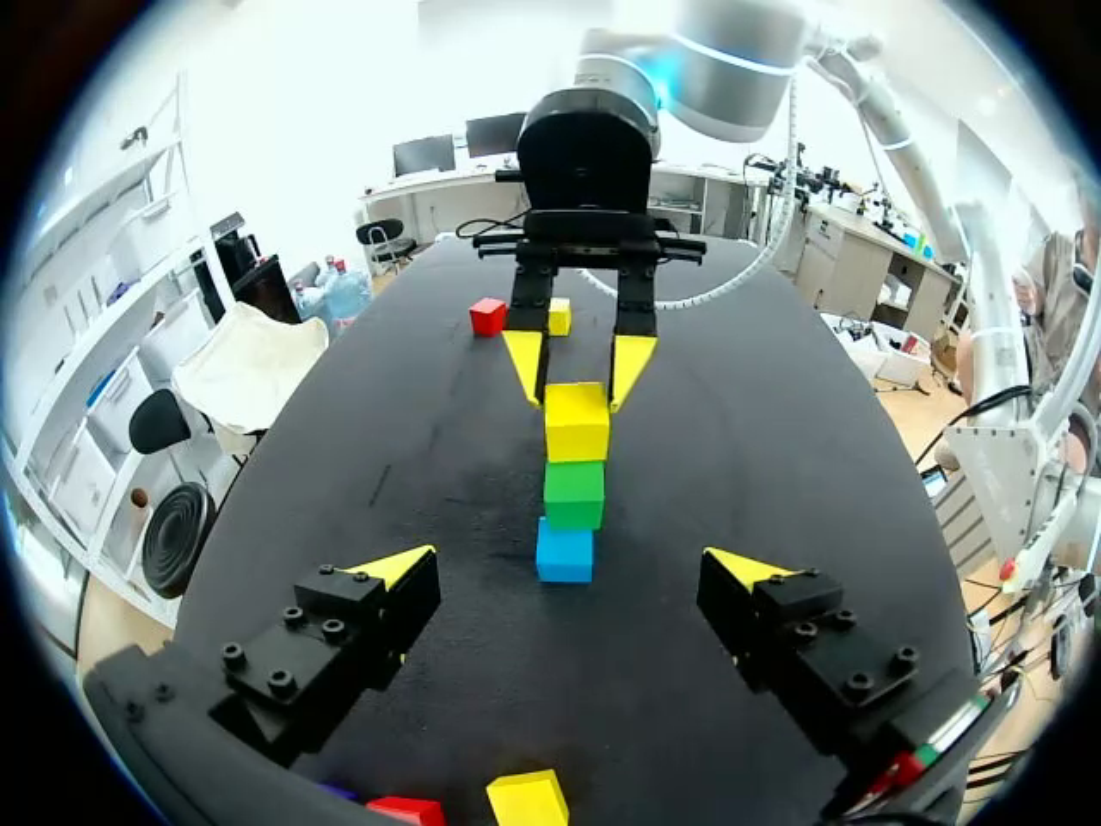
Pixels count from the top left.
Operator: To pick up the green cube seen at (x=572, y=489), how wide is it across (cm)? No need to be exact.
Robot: 3 centimetres
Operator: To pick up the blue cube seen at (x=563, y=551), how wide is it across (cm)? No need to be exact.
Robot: 3 centimetres
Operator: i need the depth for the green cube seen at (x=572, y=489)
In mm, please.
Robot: 184 millimetres
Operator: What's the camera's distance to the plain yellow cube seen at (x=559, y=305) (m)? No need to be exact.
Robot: 0.38 metres
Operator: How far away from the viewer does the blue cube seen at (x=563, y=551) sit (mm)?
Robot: 188 millimetres
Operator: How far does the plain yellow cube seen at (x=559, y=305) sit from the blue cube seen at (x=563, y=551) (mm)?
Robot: 270 millimetres
